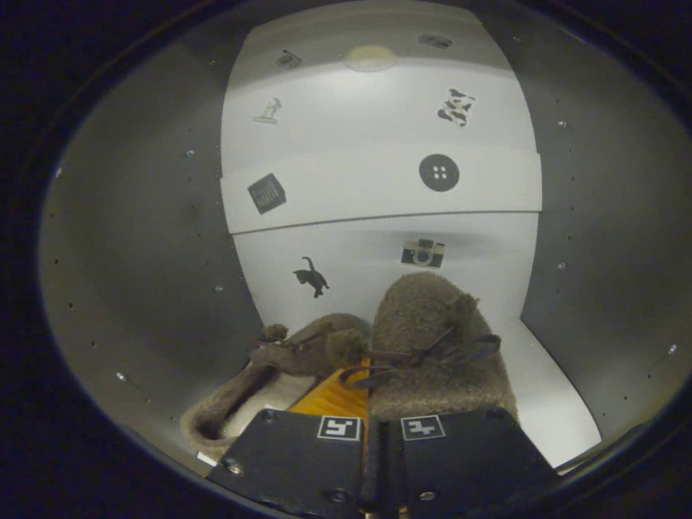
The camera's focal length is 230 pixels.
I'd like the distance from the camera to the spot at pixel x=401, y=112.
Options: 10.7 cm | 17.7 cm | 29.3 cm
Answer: 17.7 cm
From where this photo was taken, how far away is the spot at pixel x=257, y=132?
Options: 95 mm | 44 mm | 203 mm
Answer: 203 mm
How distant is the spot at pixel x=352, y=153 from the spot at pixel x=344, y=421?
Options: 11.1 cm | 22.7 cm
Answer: 22.7 cm
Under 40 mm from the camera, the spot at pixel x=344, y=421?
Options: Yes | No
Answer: No
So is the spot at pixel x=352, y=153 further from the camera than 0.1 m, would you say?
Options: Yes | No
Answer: Yes
